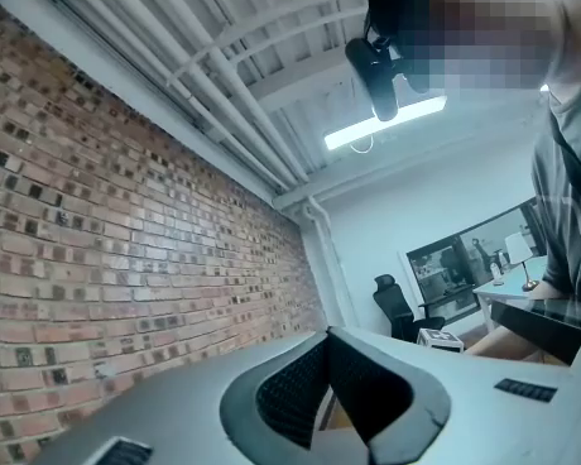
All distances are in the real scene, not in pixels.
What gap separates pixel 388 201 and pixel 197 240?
249.8cm

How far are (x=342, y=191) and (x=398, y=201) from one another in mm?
913

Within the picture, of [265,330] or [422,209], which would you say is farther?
[422,209]

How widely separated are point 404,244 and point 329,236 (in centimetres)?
109.4

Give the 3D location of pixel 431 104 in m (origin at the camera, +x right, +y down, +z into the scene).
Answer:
(1.172, -1.144, 1.163)

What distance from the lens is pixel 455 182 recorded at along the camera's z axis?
218.1 centimetres

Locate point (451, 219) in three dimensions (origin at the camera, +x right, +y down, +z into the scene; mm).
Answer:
(2323, -191, 2140)

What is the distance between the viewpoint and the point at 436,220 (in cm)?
222.6

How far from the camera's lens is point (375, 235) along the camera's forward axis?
250.5 cm

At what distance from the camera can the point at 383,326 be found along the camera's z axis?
7.176 ft

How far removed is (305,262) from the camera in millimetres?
2732

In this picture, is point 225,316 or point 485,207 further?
point 485,207

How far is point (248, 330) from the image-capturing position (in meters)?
1.163

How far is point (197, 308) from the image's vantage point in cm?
91.4

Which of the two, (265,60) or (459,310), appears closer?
(265,60)

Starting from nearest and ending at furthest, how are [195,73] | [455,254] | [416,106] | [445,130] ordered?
[195,73]
[416,106]
[445,130]
[455,254]

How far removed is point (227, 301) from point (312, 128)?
193.7cm

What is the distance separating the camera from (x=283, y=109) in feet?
5.636

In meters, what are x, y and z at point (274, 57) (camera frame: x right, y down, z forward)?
(-0.198, -1.417, 1.238)

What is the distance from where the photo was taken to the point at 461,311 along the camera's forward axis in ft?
6.330

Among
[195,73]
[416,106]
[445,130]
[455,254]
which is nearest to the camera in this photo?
[195,73]

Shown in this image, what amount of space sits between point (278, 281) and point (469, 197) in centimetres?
298.6

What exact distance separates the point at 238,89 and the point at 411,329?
280.8 centimetres
